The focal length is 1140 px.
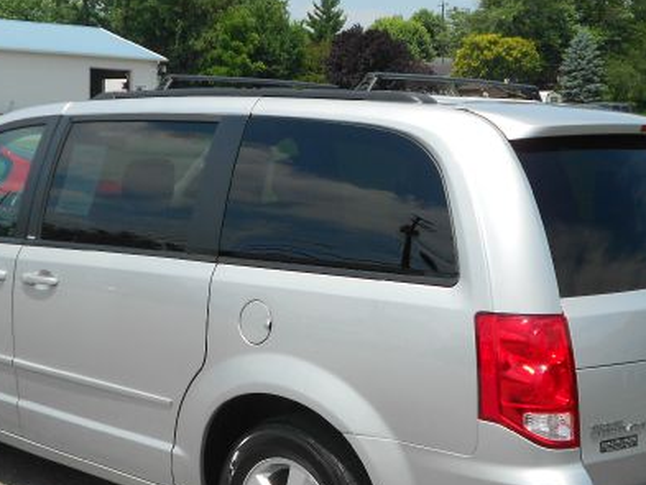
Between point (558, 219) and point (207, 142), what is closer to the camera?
point (558, 219)

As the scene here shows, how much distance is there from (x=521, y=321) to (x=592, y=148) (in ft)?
2.52

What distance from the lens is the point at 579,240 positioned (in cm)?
357

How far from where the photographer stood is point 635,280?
3.63 m

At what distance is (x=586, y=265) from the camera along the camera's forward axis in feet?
11.6

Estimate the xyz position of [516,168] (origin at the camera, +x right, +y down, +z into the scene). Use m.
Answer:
(0.60, -0.23, 3.57)

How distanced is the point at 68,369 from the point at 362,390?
1.57 m

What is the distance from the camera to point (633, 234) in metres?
3.72

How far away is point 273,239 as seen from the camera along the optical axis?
4.05 meters

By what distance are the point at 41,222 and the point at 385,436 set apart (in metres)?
2.08

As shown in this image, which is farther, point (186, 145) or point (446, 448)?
point (186, 145)

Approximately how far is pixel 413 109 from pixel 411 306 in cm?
72

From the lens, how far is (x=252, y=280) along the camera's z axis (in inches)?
158

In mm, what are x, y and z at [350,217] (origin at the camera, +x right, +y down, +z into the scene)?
(94, -83, 3853)

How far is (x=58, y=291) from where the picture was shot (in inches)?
185

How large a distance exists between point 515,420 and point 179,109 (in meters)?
1.97

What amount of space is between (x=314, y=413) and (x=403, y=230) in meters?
0.69

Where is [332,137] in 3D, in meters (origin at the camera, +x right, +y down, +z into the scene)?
(0.03, -0.37, 4.02)

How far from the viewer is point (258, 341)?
3.93 metres

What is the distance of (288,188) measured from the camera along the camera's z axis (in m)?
4.08

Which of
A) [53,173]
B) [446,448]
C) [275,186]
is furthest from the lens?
[53,173]

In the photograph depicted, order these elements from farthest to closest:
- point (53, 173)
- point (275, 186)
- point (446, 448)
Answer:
point (53, 173) > point (275, 186) > point (446, 448)

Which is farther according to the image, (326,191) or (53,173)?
(53,173)
